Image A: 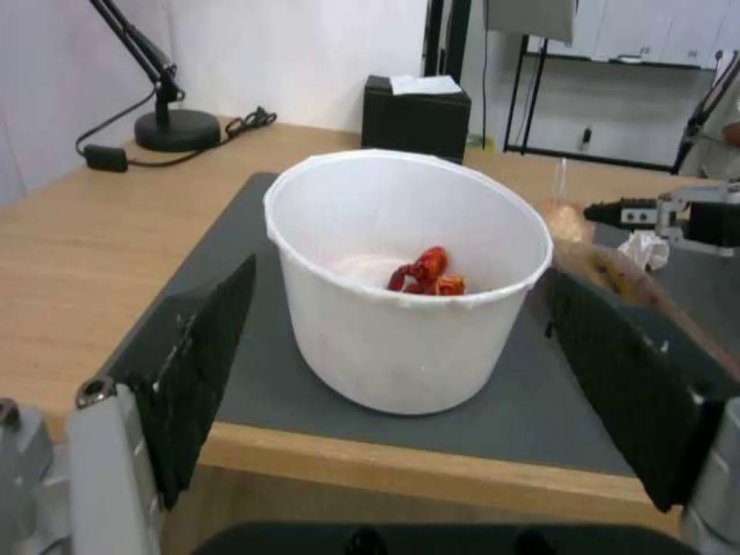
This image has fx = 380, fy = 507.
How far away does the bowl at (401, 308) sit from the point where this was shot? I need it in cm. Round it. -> It's 24 centimetres away.
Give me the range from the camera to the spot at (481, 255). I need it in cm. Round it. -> 37 centimetres.
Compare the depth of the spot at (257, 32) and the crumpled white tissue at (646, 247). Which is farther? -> The spot at (257, 32), it's more distant.
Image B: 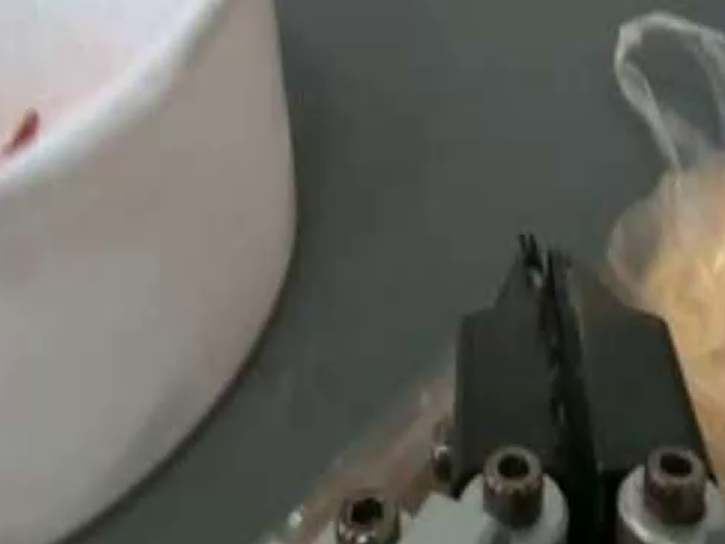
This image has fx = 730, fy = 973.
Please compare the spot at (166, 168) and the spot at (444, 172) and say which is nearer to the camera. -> Going with the spot at (166, 168).
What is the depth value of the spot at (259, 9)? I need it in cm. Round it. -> Roughly 21 centimetres from the viewpoint.
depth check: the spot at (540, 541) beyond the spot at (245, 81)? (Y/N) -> N
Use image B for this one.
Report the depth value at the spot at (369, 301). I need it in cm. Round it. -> Estimated at 25 centimetres.
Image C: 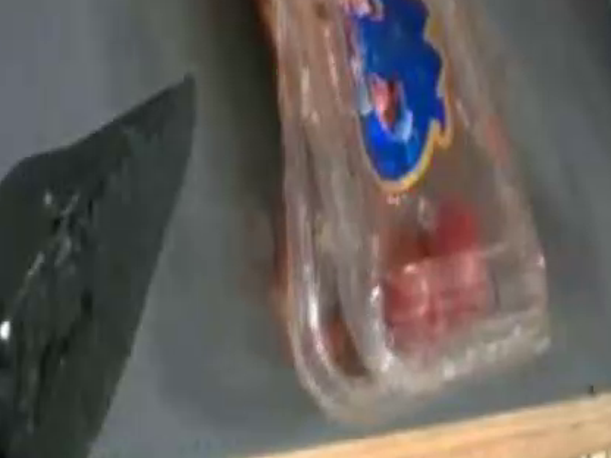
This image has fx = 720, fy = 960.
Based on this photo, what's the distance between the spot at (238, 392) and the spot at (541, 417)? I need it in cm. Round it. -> That's roughly 13 centimetres.
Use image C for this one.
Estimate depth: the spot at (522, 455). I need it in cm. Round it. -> 25 centimetres from the camera.
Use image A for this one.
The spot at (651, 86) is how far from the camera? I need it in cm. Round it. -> Estimated at 285 centimetres.
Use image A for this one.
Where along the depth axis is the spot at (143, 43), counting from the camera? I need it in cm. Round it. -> 63 centimetres or so.
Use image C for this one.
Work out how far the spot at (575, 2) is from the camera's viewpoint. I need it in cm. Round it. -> Estimated at 42 centimetres.
